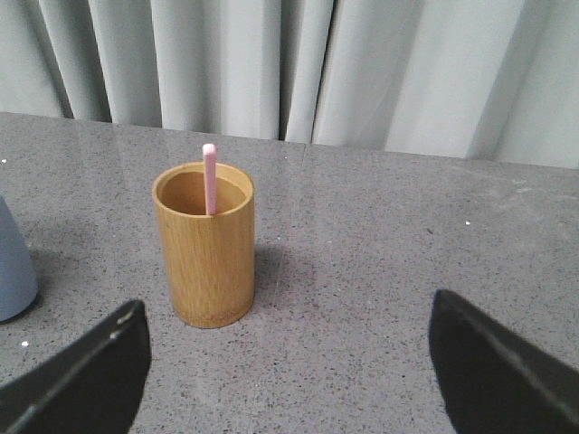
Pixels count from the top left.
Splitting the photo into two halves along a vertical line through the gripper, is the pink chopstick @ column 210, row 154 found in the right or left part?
left

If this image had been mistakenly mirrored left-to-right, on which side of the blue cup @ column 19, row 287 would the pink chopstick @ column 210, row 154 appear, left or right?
left

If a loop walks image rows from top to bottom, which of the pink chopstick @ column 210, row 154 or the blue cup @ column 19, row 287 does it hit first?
the pink chopstick

